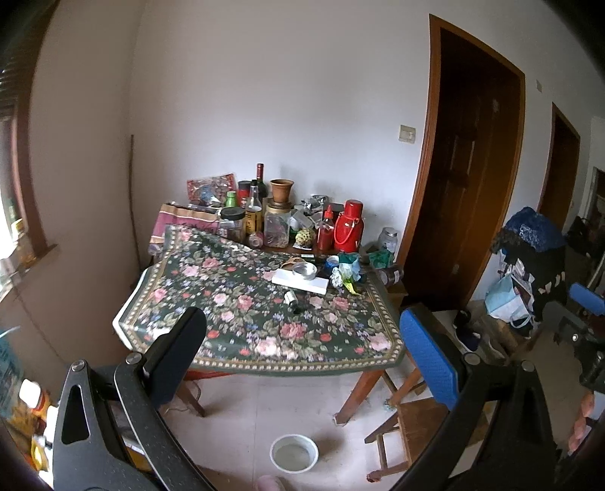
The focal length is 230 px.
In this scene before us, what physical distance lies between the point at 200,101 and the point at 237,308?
0.930 meters

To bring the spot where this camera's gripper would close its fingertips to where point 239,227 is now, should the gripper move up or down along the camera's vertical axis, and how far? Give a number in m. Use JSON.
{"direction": "up", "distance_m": 0.089}

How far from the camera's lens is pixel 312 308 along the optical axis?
59.1 centimetres

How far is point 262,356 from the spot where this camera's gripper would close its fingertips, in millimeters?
419

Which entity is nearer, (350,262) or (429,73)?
(350,262)

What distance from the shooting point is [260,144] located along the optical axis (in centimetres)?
98.5

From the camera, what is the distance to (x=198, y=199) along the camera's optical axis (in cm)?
103.1

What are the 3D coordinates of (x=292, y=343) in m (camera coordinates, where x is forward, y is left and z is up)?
(0.483, 0.024, -0.224)

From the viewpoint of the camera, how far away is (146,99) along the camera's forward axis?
80.4 centimetres

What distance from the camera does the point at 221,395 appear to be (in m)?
0.944

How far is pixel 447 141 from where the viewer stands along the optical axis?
1592mm

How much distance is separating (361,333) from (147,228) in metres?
1.223

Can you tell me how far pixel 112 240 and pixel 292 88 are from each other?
1120 mm

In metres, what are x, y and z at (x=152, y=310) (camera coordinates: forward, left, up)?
(0.506, 0.401, -0.179)

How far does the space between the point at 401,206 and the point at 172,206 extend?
1108mm

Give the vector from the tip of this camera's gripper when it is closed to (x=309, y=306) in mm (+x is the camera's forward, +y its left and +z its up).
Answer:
(469, -15, -133)

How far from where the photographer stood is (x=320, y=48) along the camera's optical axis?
30.45 inches

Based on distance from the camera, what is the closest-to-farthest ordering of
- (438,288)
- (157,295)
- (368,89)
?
1. (157,295)
2. (368,89)
3. (438,288)

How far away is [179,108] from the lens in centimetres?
86.0

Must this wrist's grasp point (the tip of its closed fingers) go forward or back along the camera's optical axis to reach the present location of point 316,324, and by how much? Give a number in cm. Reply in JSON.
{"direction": "forward", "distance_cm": 41.0}

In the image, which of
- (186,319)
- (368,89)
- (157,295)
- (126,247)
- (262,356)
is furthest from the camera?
(126,247)

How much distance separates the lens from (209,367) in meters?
0.500

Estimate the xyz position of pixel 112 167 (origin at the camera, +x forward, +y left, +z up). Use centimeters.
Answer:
(80.2, 93.0, 36.7)

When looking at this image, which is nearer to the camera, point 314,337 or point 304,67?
point 314,337

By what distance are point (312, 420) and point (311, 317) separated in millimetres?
743

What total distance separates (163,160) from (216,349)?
0.976 metres

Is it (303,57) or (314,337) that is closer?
(314,337)
